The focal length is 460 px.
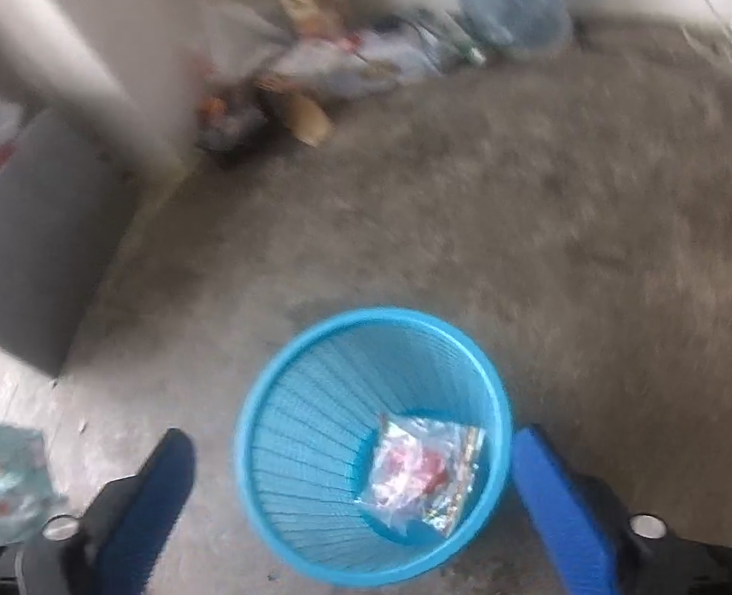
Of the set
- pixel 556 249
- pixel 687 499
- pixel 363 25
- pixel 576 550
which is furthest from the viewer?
pixel 363 25

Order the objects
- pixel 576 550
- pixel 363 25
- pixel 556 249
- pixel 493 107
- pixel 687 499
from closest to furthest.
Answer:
pixel 576 550 < pixel 687 499 < pixel 556 249 < pixel 493 107 < pixel 363 25

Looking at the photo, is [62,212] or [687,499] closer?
[687,499]

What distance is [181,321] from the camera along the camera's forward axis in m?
0.879

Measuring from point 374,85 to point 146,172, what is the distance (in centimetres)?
70.4

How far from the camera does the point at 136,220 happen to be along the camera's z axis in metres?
1.151

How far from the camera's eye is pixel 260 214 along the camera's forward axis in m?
0.952

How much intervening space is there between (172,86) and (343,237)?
703 millimetres

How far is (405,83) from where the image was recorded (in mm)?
1011

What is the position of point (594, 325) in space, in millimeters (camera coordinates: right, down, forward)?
(319, 36, 579)

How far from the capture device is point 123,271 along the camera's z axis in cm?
105.4

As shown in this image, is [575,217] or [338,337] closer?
[338,337]

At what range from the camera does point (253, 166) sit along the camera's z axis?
1.056 metres

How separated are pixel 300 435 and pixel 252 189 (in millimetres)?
682

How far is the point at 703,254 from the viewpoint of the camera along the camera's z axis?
0.561 meters

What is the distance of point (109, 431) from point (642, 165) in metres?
1.147

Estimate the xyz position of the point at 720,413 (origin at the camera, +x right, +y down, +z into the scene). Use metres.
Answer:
(0.466, 0.145, 0.450)

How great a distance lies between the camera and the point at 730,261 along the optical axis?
536mm

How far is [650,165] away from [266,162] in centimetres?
83.6

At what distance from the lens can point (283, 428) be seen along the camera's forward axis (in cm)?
46.9

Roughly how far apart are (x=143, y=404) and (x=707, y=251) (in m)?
1.039

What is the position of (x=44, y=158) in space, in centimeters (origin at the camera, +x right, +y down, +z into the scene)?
(-78.3, -35.0, 87.7)
